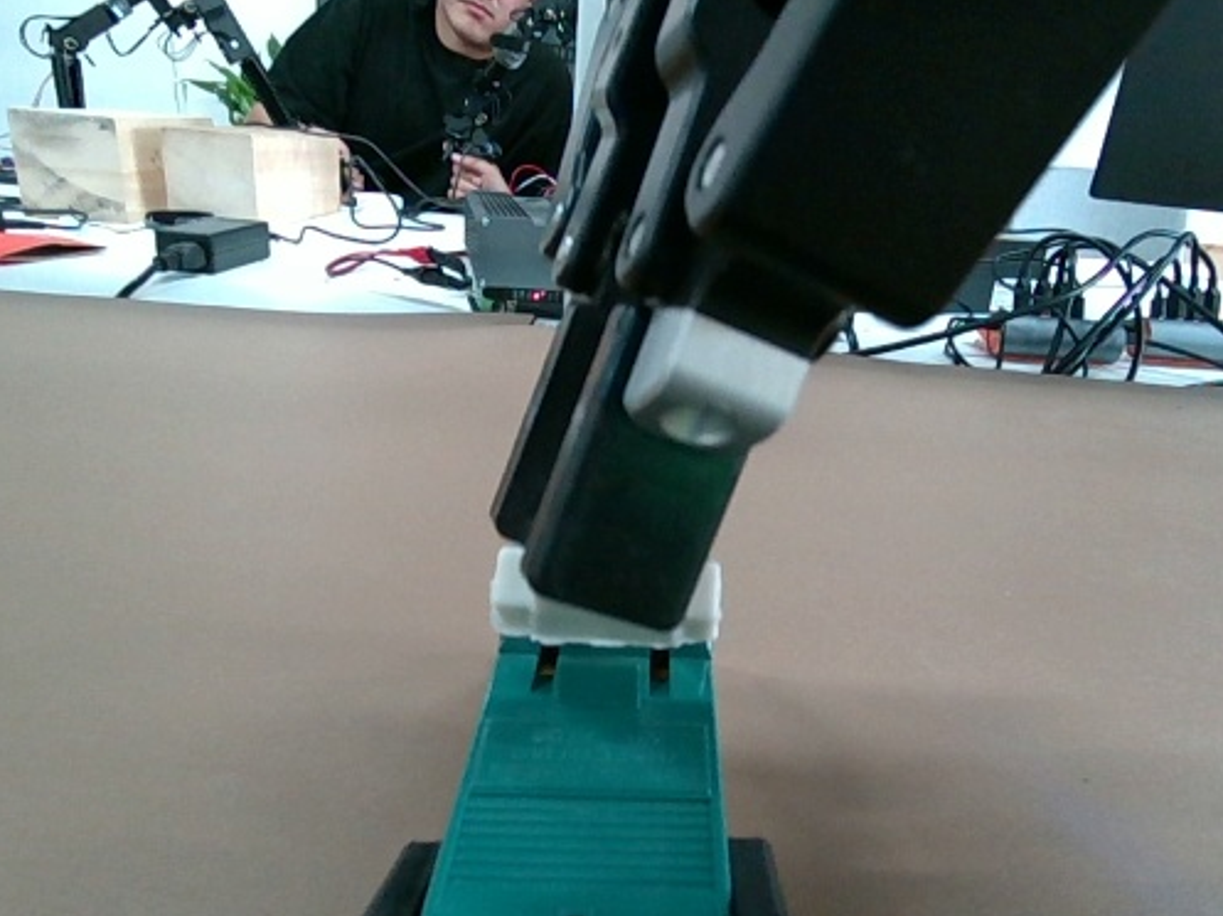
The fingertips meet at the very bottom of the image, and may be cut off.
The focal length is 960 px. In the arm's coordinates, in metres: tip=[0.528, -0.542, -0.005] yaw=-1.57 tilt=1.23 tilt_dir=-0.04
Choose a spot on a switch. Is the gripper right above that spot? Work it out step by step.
Switch: pixel (586, 799)
Going straight down, the gripper lands at: (587, 893)
Offset right in the picture ≈ -0.001 m
Offset up in the picture ≈ -0.008 m (measured parallel to the ground, though from here the point appears above the landing spot)
Picture right, in the arm's axes = (cos(yaw), sin(yaw)) = (cos(-1.57), sin(-1.57)) = (0.001, -1.000)
Picture up, in the arm's axes = (-sin(yaw), cos(yaw)) = (1.000, 0.001)
Move = offset right * picture right + offset up * picture up = -0.001 * (0.001, -1.000) + (-0.008) * (1.000, 0.001) = (-0.008, 0.001) m
New position = tip + move = (0.528, -0.542) + (-0.008, 0.001) = (0.520, -0.541) m
Distance to move = sqrt((-0.008)^2 + 0.001^2) = 0.008 m
Lined up (within 0.02 m)? 0.008 < 0.02, so yes
